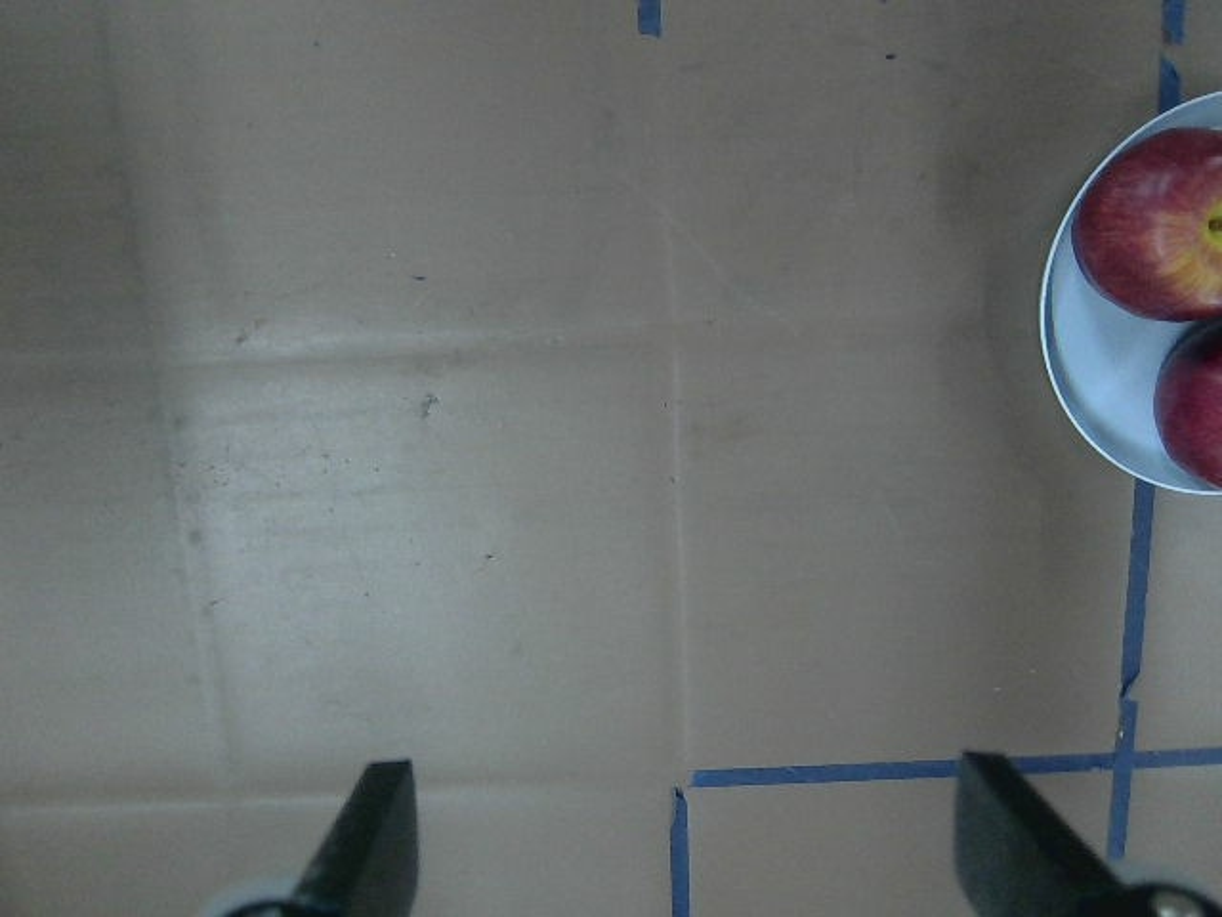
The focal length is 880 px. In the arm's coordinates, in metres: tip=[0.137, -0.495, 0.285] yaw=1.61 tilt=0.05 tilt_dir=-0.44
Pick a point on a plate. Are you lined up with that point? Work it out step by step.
Plate: pixel (1104, 352)
Spot straight below the gripper: (654, 497)
Error right in the picture ≈ 0.214 m
Error up in the picture ≈ 0.068 m
Picture right, in the arm's axes = (cos(yaw), sin(yaw)) = (cos(1.61), sin(1.61)) = (-0.039, 0.999)
Picture up, in the arm's axes = (-sin(yaw), cos(yaw)) = (-0.999, -0.039)
Move = error right * picture right + error up * picture up = 0.214 * (-0.039, 0.999) + 0.068 * (-0.999, -0.039) = (-0.076, 0.211) m
Goal = tip + move = (0.137, -0.495) + (-0.076, 0.211) = (0.061, -0.284) m
Length of the move = sqrt((-0.076)^2 + 0.211^2) = 0.224 m
Lined up (within 0.02 m)? 0.224 >= 0.02, so no
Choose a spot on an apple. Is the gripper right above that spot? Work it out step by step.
Apple: pixel (1148, 224)
Spot straight below the gripper: (654, 497)
Error right in the picture ≈ 0.194 m
Error up in the picture ≈ 0.119 m
Picture right, in the arm's axes = (cos(yaw), sin(yaw)) = (cos(1.61), sin(1.61)) = (-0.039, 0.999)
Picture up, in the arm's axes = (-sin(yaw), cos(yaw)) = (-0.999, -0.039)
Move = error right * picture right + error up * picture up = 0.194 * (-0.039, 0.999) + 0.119 * (-0.999, -0.039) = (-0.126, 0.189) m
Goal = tip + move = (0.137, -0.495) + (-0.126, 0.189) = (0.011, -0.306) m
Length of the move = sqrt((-0.126)^2 + 0.189^2) = 0.227 m
Lined up (within 0.02 m)? 0.227 >= 0.02, so no
